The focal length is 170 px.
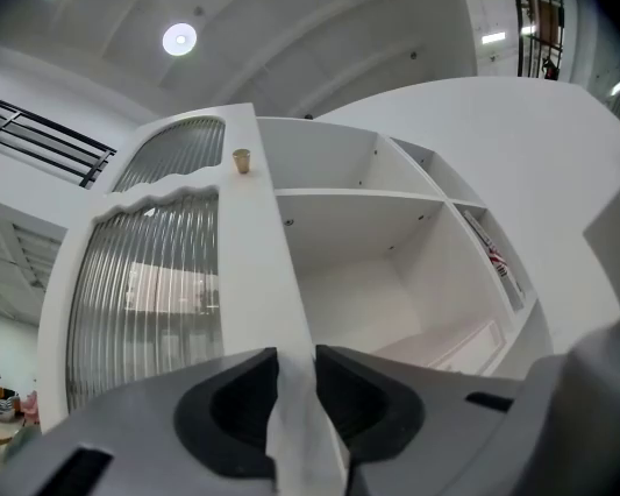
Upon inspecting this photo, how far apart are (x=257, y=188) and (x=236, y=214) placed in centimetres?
3.7

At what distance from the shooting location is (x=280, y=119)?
0.409 m

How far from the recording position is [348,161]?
1.853 feet

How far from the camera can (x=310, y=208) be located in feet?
0.890

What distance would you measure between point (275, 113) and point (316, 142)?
4.177 metres

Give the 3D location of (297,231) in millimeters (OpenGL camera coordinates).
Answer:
(-22, 30, -306)

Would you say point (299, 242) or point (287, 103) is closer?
point (299, 242)

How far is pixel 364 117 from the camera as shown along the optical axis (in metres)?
1.155

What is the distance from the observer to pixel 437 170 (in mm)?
598

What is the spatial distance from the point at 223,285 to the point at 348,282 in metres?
0.375

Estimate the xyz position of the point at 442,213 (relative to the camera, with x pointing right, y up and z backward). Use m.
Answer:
(0.306, 0.084, -0.359)

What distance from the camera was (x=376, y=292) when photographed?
1.488ft

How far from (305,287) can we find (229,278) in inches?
12.08

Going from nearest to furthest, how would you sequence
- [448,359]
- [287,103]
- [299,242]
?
[448,359]
[299,242]
[287,103]

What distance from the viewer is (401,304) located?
0.448m

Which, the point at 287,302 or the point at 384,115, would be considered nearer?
the point at 287,302

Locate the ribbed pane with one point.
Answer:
(147, 303)

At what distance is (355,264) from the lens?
0.487m
